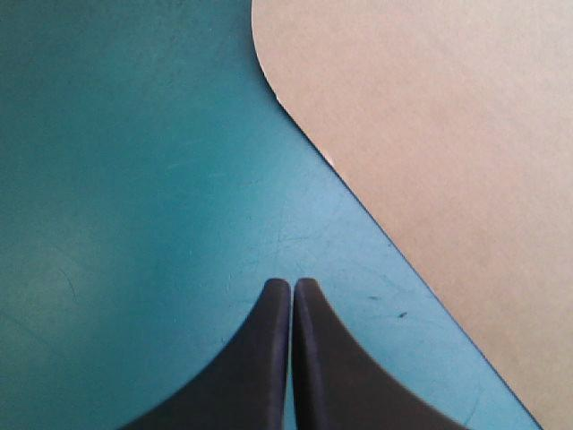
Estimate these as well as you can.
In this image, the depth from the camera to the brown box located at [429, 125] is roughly 11.6 inches.
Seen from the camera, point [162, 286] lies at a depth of 11.1 inches.
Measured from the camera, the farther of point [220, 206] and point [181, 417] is point [220, 206].
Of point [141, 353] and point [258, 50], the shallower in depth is point [141, 353].
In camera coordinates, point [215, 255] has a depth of 11.2 inches.
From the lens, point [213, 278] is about 11.0 inches away.
